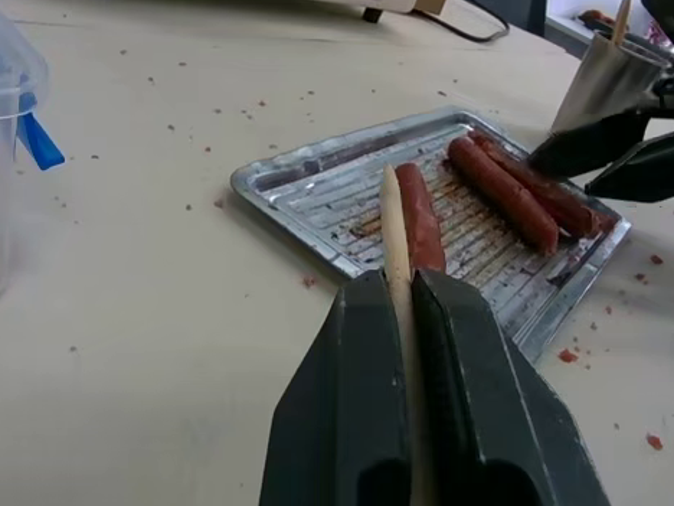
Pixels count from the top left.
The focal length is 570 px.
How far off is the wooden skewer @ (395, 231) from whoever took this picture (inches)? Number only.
5.0
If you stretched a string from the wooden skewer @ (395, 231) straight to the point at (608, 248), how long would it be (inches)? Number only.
9.0
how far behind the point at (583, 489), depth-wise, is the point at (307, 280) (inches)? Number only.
6.0
